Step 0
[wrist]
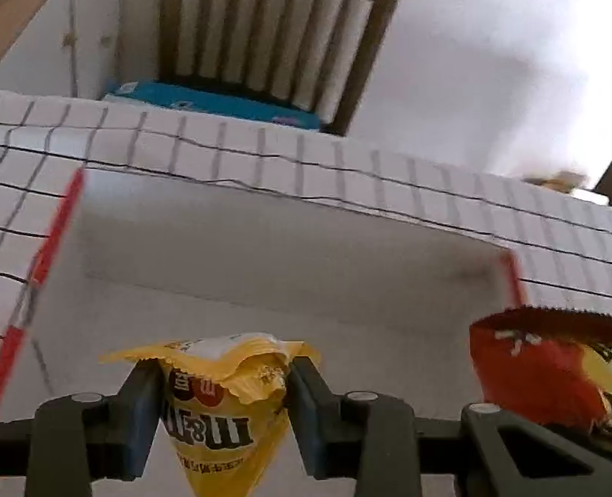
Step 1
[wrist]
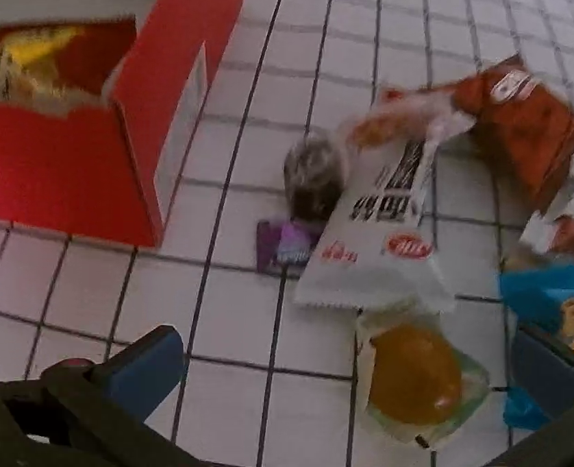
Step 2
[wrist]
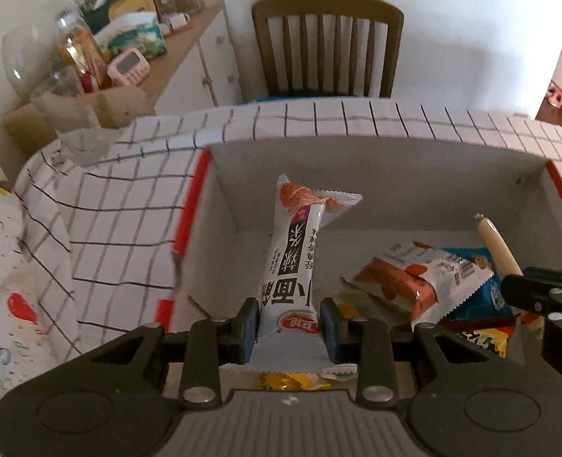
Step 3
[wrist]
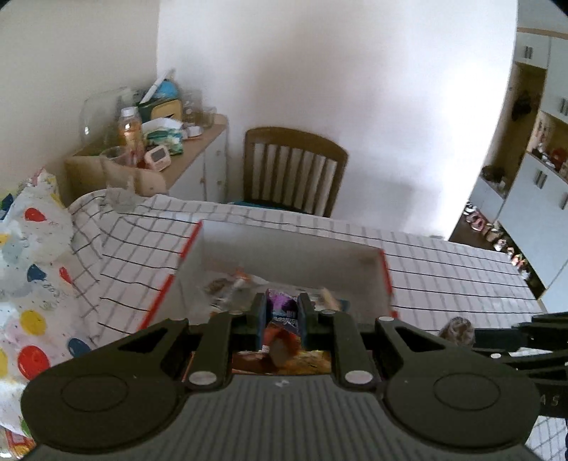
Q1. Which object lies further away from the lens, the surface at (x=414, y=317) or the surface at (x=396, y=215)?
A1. the surface at (x=396, y=215)

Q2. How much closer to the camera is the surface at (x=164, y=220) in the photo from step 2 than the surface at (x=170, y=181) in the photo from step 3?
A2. 314 mm

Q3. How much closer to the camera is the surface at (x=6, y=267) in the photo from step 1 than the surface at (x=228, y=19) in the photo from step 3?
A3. 538 mm

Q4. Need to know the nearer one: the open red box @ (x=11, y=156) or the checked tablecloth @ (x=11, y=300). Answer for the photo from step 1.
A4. the open red box

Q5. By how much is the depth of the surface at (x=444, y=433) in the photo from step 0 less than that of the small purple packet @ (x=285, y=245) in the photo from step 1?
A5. 147 mm

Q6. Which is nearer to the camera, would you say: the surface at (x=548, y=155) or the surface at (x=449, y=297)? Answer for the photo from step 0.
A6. the surface at (x=449, y=297)

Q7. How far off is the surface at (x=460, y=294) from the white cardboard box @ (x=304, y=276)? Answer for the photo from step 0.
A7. approx. 107 mm

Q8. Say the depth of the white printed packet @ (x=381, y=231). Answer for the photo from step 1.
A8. approx. 217 mm

